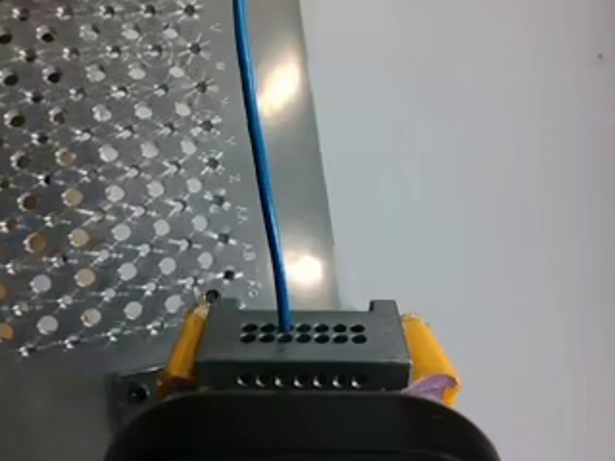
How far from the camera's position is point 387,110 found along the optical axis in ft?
1.11

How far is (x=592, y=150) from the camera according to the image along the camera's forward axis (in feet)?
1.25

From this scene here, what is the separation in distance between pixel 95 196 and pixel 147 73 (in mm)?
68

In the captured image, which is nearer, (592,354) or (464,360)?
(464,360)

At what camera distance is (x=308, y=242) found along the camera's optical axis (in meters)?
0.32

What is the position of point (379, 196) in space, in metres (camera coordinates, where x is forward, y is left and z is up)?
(0.335, -0.042, 0.019)

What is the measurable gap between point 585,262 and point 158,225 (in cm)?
26.8

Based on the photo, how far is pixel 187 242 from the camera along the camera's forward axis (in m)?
0.30

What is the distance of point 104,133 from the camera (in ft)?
0.94

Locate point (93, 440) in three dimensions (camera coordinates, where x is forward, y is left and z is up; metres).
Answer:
(0.280, 0.105, -0.103)

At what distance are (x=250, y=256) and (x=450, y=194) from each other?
12.7cm

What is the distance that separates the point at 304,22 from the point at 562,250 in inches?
8.36

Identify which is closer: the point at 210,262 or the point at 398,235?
the point at 210,262

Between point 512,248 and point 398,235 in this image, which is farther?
point 512,248

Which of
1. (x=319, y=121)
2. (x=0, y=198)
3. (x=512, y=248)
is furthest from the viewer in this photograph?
(x=512, y=248)

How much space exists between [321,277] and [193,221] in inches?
3.01

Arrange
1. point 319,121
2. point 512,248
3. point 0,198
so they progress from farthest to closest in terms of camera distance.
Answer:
point 512,248 > point 319,121 > point 0,198

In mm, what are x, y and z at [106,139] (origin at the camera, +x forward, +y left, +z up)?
(288, 100, 45)

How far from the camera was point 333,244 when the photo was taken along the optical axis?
1.054ft

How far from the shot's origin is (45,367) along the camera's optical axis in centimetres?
27.5

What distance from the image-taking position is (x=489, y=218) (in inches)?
13.98

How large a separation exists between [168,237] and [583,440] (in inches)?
11.43

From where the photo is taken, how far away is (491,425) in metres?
0.35
